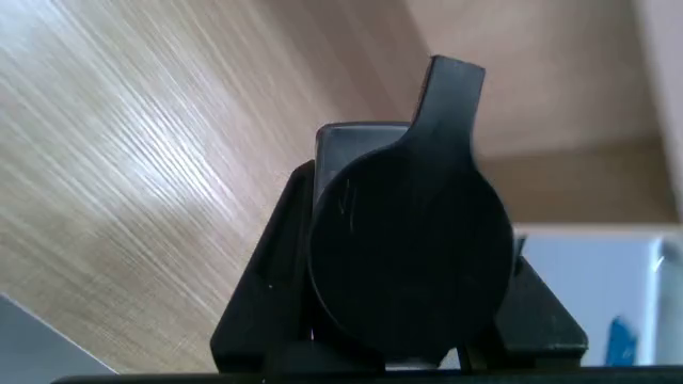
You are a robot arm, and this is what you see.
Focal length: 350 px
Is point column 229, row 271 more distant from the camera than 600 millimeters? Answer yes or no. No
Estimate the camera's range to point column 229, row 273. Around 25.6 centimeters
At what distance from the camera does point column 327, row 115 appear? Around 29.3 centimeters
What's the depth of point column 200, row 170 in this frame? Around 23.3 centimeters
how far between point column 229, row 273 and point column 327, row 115 Around 14.8 centimeters
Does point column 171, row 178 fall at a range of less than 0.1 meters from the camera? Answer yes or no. No
